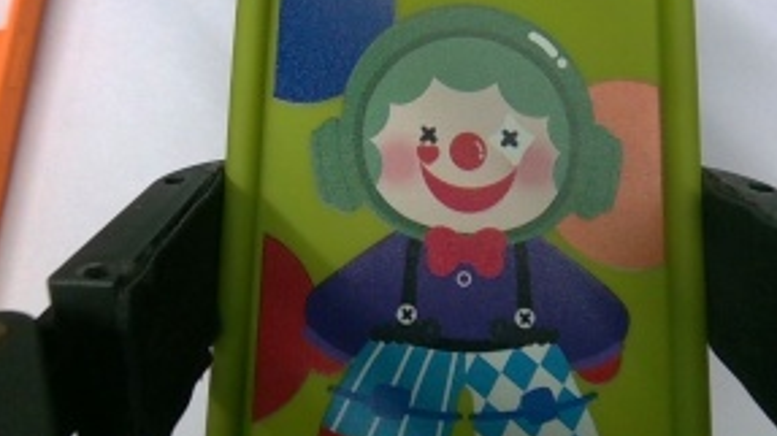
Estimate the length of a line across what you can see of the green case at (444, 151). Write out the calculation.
Real size ≈ 6.5 cm
Edge pixels: (228, 151), (697, 151)
Apparent size = 697 - 228 = 469 px
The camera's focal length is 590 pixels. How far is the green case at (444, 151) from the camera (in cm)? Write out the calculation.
Depth = focal length * real size / apparent size = 590 * 6.5 / 469 = 8.2 cm
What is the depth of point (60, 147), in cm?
18.6
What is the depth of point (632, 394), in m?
0.076
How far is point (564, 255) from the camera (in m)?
0.079
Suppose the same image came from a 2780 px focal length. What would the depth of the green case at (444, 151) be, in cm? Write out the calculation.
Depth = focal length * real size / apparent size = 2780 * 6.5 / 469 = 38.5 cm
